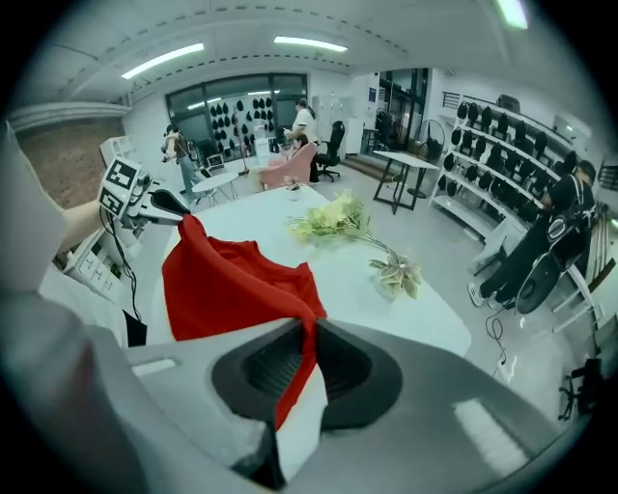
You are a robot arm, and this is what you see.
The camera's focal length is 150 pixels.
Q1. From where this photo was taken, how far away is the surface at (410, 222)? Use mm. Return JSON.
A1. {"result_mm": 1795}

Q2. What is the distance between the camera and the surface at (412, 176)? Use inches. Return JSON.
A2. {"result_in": 113.3}

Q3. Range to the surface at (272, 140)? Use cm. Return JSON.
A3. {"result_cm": 342.8}

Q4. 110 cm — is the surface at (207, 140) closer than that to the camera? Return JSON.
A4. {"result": false}

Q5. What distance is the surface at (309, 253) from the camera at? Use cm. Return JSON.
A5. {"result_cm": 34.8}

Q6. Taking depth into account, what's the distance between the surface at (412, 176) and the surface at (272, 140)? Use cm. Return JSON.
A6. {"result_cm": 374.5}

